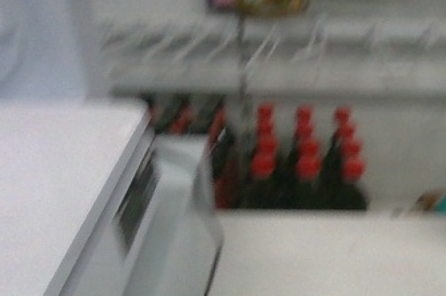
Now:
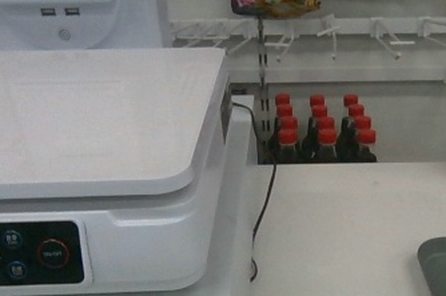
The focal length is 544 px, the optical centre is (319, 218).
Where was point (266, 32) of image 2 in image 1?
[247, 34]
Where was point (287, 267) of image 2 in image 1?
out of view
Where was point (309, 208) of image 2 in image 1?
[267, 284]
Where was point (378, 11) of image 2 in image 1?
[377, 13]
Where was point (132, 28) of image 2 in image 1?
[44, 64]
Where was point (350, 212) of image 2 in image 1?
[317, 293]
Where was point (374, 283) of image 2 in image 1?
out of view
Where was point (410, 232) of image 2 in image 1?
out of view
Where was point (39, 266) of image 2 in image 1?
out of view
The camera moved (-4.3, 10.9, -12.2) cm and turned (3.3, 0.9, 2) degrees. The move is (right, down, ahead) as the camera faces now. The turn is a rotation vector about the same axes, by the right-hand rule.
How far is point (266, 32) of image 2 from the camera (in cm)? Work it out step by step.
In image 1: (247, 34)
Lens distortion: small
Corrected for the turn = (247, 34) rotated by (-3.3, -0.9, -2) degrees = (234, 71)
Disparity in y = 71 − 32 = 39 px
Pixels from centre = 71 − 218 = -147 px
Depth = (focal length × move down − pixels from centre × move ahead) / disparity = (544 × 10.9 − (-147) × (-12.2)) / 39 = (5929.6 − 1793.4) / 39 = 4136.2 / 39 = 106.1 cm
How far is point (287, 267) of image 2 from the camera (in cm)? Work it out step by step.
In image 1: out of view, so can't triangulate
Depth ≈ 54.6 cm
